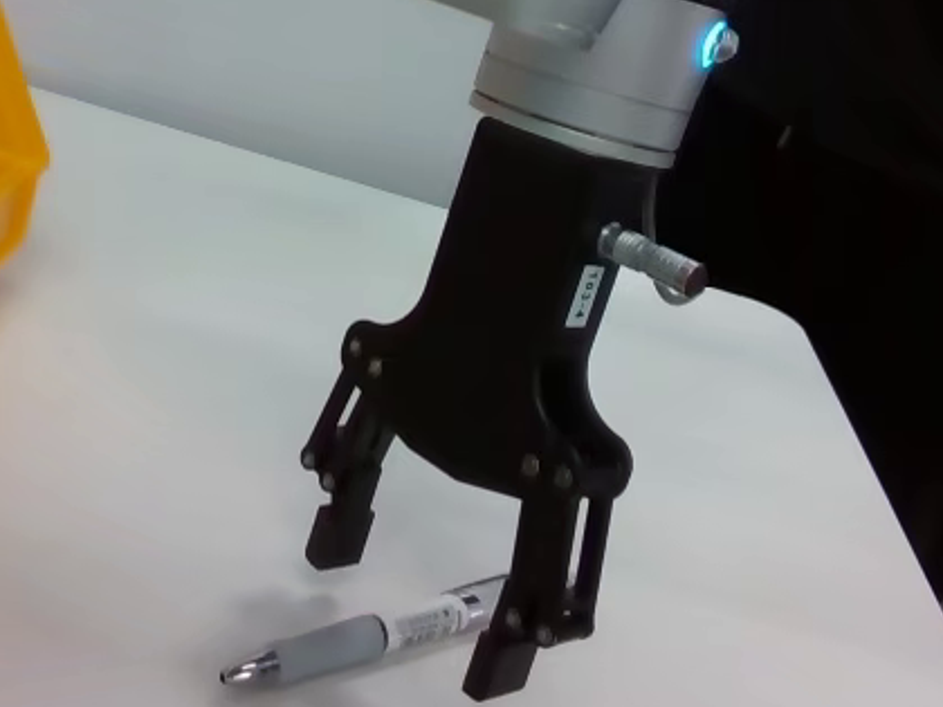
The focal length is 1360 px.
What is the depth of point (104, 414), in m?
0.49
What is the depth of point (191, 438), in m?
0.49
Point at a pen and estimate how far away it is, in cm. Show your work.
Position in the image: (367, 636)
Opposite edges: (358, 615), (373, 666)
Apparent size = √((373 - 358)² + (666 - 615)²) = 53 px
Actual size ≈ 1.4 cm
Depth = focal length × actual size / apparent size = 1360 × 1.4 / 53 = 35.9 cm
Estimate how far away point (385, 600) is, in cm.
42.6
